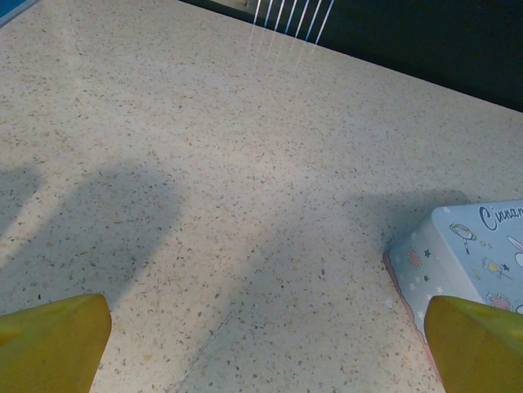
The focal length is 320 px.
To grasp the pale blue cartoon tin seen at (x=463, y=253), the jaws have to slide right.
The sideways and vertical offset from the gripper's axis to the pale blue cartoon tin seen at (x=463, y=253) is 14 centimetres right and 7 centimetres down.
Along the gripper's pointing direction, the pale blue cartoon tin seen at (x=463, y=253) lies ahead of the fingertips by 12 centimetres.
